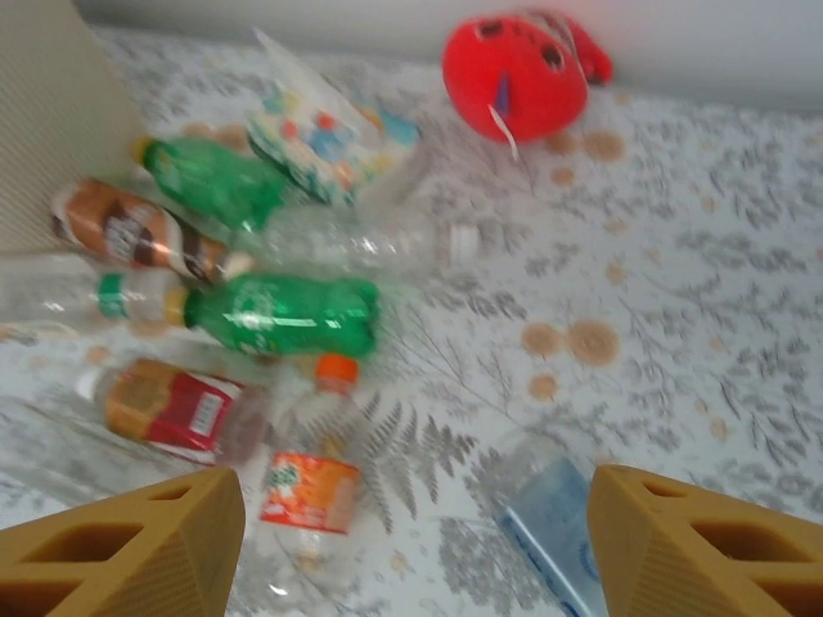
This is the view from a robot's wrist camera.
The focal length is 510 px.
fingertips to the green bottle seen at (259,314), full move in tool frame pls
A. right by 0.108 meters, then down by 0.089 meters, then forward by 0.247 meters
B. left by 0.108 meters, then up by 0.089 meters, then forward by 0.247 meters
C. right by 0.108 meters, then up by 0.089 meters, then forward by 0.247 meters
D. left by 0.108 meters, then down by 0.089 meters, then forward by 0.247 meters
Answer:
D.
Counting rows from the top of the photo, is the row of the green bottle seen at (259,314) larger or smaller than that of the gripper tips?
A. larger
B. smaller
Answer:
B.
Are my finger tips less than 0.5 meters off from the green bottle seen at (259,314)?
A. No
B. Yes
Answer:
B.
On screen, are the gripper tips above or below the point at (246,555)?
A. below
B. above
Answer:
B.
